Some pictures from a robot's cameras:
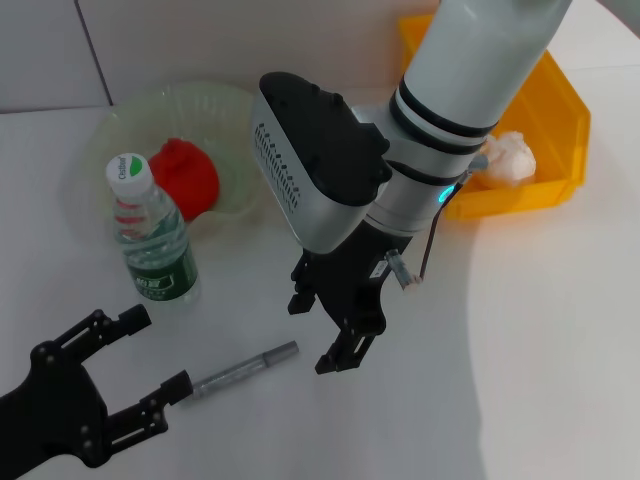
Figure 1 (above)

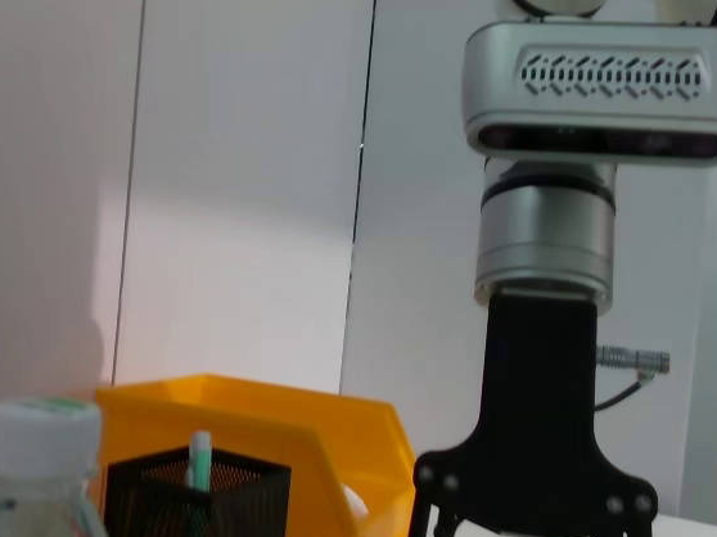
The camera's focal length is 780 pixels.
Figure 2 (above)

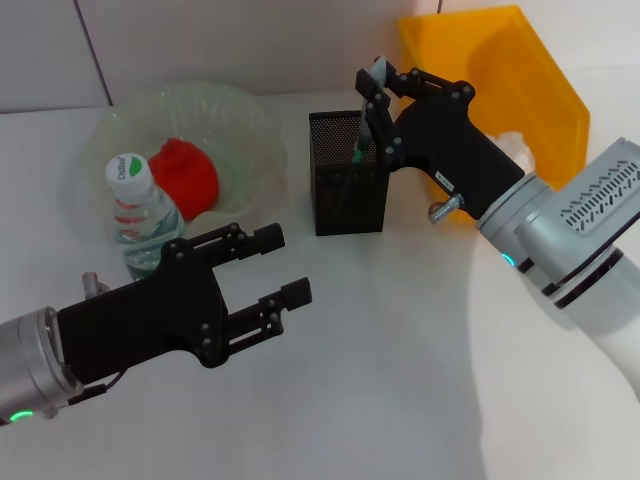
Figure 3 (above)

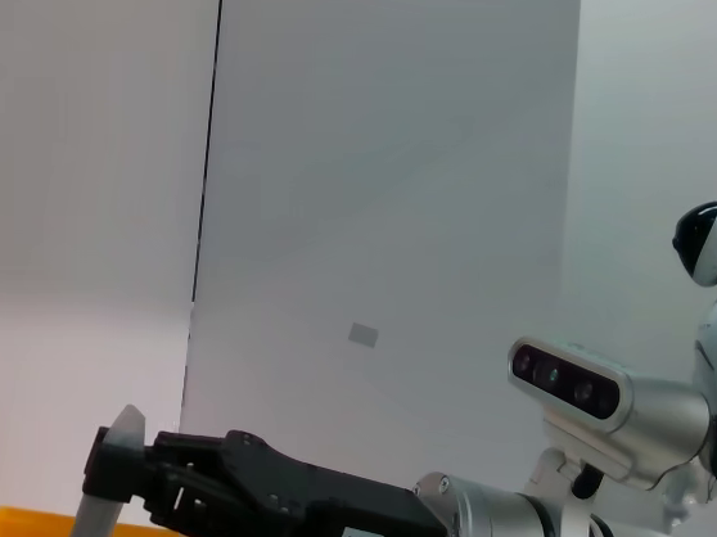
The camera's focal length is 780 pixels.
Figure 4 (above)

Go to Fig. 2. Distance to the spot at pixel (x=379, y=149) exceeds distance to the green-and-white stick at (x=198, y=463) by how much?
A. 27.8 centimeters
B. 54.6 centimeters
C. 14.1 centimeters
B
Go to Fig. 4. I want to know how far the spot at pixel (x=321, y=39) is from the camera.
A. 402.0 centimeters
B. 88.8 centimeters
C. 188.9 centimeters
B
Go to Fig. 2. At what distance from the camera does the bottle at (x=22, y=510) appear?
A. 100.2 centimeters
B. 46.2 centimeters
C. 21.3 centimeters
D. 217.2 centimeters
C
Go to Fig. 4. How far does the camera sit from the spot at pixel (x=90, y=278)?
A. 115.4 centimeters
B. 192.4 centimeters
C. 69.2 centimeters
C
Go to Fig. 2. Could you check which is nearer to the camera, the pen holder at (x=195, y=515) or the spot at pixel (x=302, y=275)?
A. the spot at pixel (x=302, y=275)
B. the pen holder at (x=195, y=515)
B
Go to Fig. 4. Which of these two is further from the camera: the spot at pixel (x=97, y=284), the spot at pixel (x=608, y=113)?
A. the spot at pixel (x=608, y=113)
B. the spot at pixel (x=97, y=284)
A
